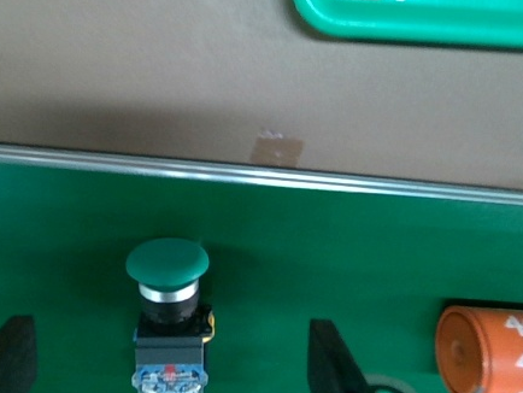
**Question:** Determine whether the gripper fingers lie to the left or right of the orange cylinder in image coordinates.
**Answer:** left

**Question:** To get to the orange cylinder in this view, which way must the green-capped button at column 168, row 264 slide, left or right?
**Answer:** right

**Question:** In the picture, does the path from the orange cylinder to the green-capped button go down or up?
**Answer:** up

